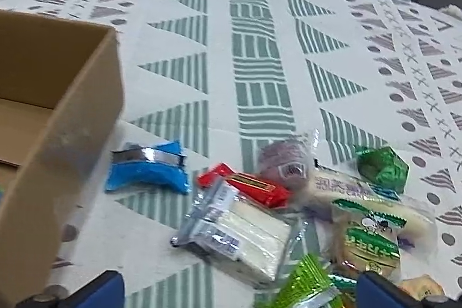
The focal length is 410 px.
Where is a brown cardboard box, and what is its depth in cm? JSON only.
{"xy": [14, 98], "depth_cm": 33.4}
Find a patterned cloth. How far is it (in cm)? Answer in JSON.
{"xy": [235, 58], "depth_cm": 45.1}
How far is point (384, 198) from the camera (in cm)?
32.7
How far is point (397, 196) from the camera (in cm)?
34.5
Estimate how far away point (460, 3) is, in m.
1.322
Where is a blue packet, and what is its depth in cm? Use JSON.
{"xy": [134, 163], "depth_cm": 30.7}
